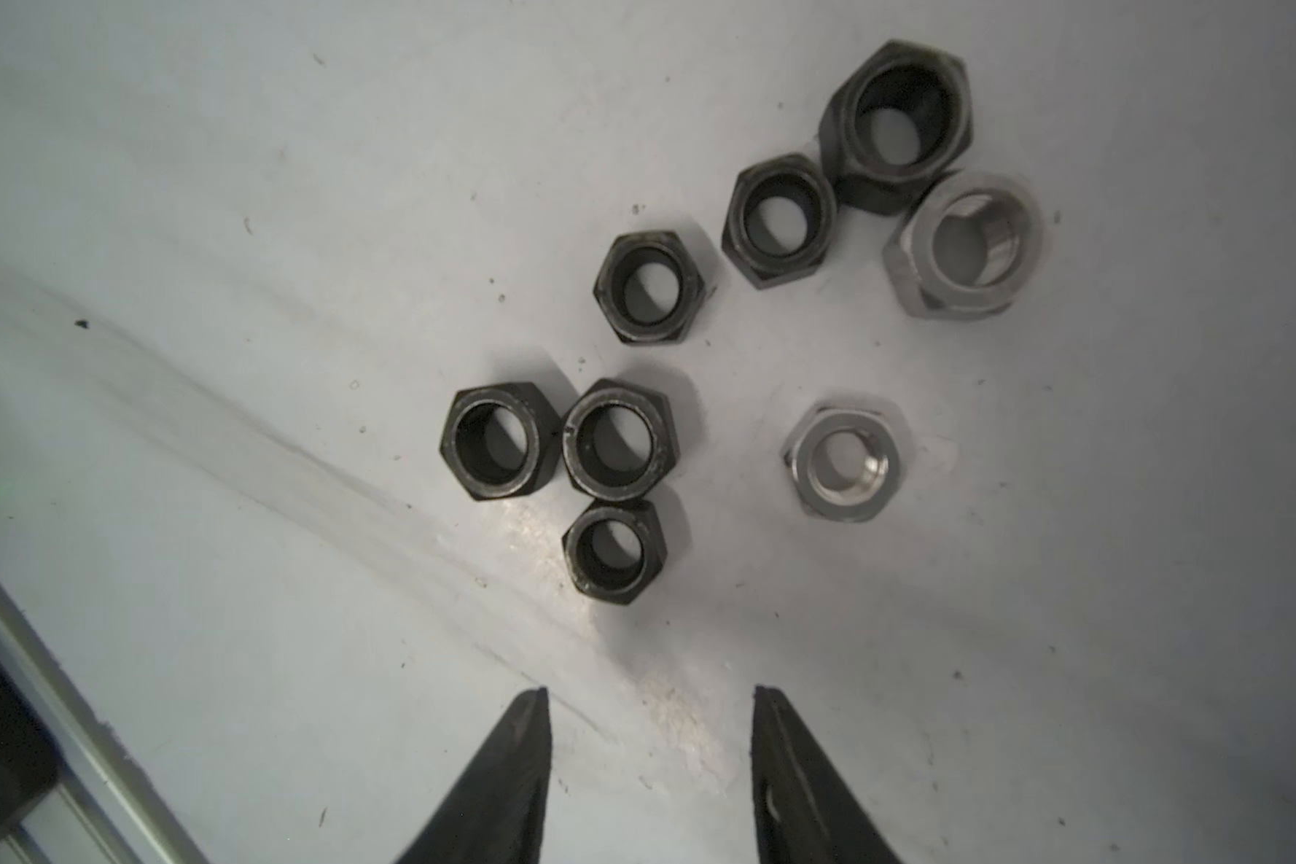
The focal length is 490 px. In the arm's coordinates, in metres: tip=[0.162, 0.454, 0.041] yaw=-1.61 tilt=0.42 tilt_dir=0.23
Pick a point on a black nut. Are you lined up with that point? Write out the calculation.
Black nut: pixel (913, 80)
Spot straight below the gripper: (667, 662)
Gap right in the image ≈ 0.046 m
Gap up in the image ≈ 0.112 m
Image right, in the arm's axes = (cos(yaw), sin(yaw)) = (cos(-1.61), sin(-1.61)) = (-0.039, -0.999)
Image up, in the arm's axes = (-sin(yaw), cos(yaw)) = (0.999, -0.039)
Move = gap right · image right + gap up · image up = 0.046 · (-0.039, -0.999) + 0.112 · (0.999, -0.039) = (0.110, -0.050) m
New position = tip + move = (0.162, 0.454) + (0.110, -0.050) = (0.272, 0.404) m
Distance to move = √(0.110² + (-0.050)²) = 0.121 m
Lined up (within 0.02 m)? 0.121 ≥ 0.02, so no
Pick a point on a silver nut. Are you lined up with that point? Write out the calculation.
Silver nut: pixel (986, 202)
Spot straight below the gripper: (667, 662)
Gap right in the image ≈ 0.059 m
Gap up in the image ≈ 0.091 m
Image right, in the arm's axes = (cos(yaw), sin(yaw)) = (cos(-1.61), sin(-1.61)) = (-0.039, -0.999)
Image up, in the arm's axes = (-sin(yaw), cos(yaw)) = (0.999, -0.039)
Move = gap right · image right + gap up · image up = 0.059 · (-0.039, -0.999) + 0.091 · (0.999, -0.039) = (0.089, -0.062) m
New position = tip + move = (0.162, 0.454) + (0.089, -0.062) = (0.251, 0.392) m
Distance to move = √(0.089² + (-0.062)²) = 0.108 m
Lined up (within 0.02 m)? 0.108 ≥ 0.02, so no
